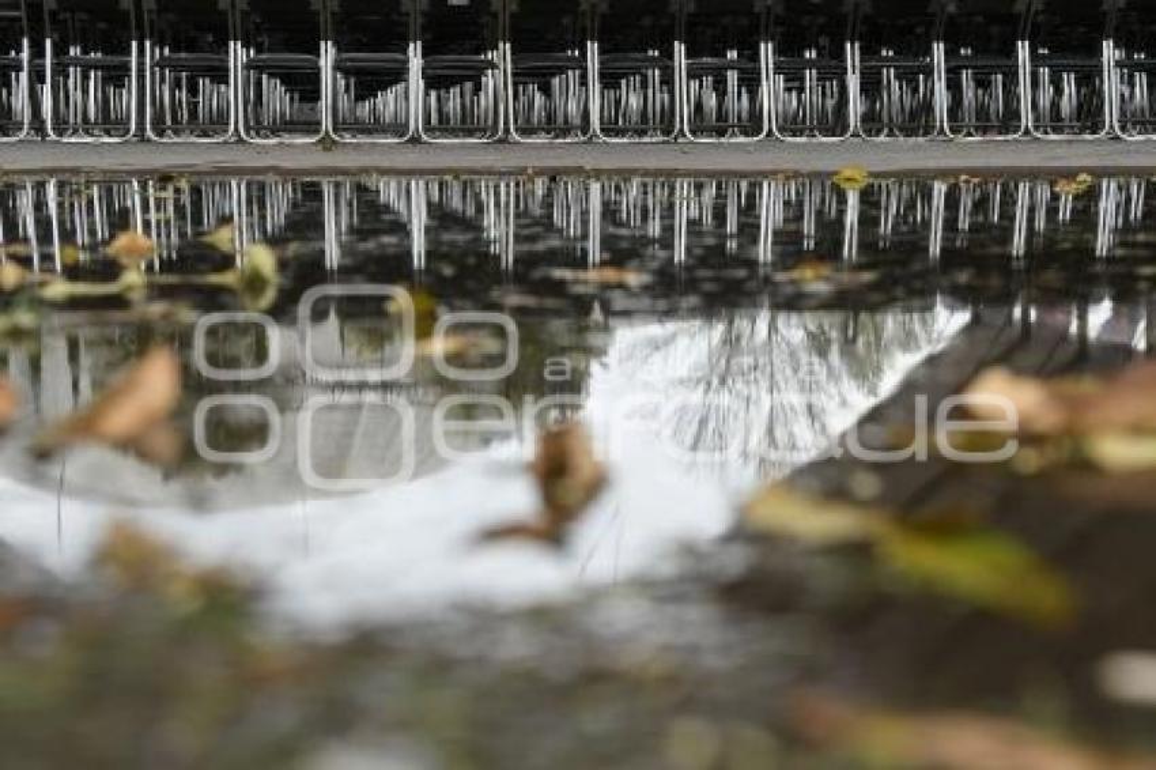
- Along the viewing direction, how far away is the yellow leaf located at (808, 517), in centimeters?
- 72.2 centimeters.
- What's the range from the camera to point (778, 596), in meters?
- 0.649 meters.
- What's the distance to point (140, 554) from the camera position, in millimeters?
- 697 millimeters.
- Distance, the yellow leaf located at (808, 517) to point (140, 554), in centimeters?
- 19.8 centimeters.
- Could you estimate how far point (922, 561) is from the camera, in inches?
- 26.5 inches.
